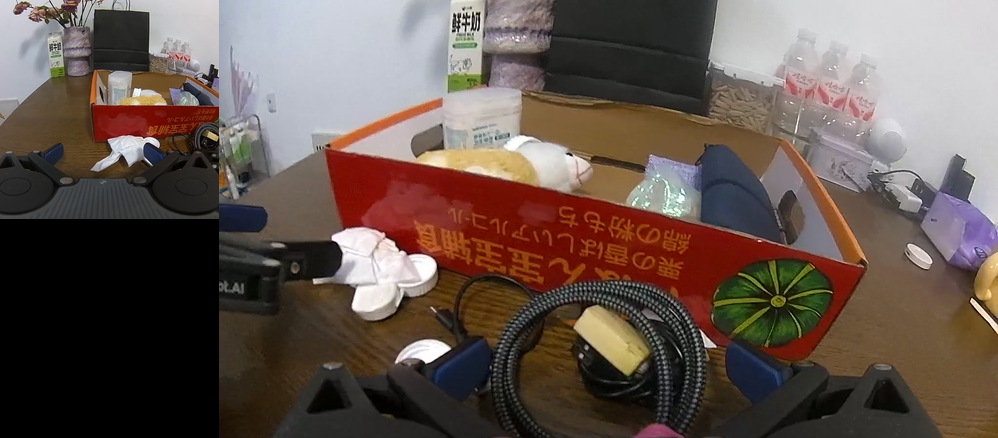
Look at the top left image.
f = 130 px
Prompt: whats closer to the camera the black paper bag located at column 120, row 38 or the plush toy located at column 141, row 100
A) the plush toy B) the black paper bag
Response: A

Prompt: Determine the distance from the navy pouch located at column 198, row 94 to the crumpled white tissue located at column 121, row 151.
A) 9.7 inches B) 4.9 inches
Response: A

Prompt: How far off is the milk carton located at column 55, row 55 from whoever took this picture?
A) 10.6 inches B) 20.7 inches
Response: B

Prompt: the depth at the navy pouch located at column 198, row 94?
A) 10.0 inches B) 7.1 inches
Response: A

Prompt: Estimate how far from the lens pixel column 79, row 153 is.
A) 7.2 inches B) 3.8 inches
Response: A

